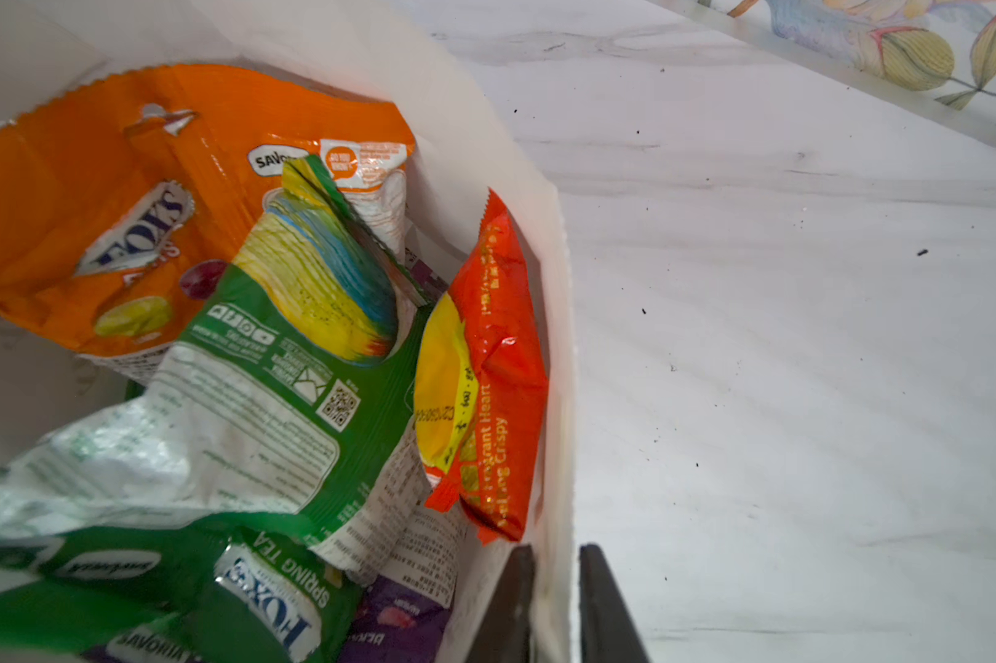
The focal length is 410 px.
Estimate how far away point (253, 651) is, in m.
0.123
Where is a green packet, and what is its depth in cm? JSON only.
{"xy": [269, 429], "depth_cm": 11.2}
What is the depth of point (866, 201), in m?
0.331
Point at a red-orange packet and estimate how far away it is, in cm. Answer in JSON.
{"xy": [478, 373], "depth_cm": 11.4}
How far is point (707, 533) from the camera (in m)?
0.291
